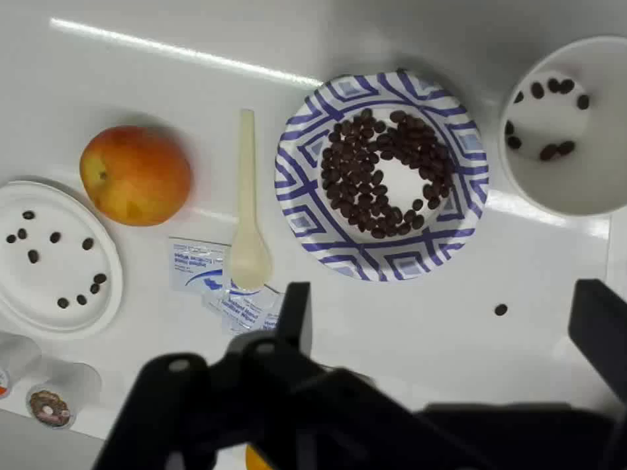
the plate at x=400, y=257 breadth (cm):
15.0
range to the apple at x=135, y=167 (cm):
34.2
